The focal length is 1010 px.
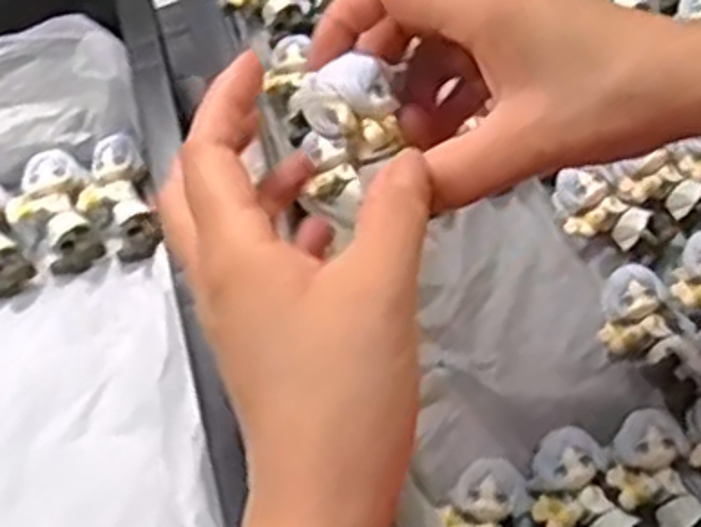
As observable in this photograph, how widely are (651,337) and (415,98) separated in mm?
154

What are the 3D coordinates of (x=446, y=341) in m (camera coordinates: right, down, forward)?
(0.044, 0.034, 0.460)

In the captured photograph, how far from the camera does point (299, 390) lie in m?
0.27

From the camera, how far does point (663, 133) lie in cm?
30.2

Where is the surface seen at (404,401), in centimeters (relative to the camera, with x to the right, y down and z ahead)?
(1.5, 3.6, 27.7)

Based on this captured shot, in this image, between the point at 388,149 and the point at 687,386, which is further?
the point at 687,386

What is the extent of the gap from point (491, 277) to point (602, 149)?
167 mm

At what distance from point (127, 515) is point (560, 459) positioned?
0.583 ft

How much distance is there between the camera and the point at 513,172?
1.029ft

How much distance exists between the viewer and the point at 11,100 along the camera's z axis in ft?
1.70

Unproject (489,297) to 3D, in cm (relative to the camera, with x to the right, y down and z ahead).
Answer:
(6.5, 1.6, 46.5)

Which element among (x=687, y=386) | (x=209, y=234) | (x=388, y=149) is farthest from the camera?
(x=687, y=386)

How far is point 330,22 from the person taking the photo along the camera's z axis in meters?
0.33

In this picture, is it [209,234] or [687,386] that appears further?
[687,386]

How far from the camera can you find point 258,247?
286 millimetres

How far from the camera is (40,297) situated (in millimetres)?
496

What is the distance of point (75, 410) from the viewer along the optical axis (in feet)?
1.55

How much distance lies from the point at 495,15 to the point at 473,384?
188 mm

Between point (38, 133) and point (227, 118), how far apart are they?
233 millimetres

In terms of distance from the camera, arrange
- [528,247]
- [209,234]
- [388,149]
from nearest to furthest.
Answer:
[209,234]
[388,149]
[528,247]

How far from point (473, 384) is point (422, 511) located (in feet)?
0.21

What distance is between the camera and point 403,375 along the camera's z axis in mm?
277
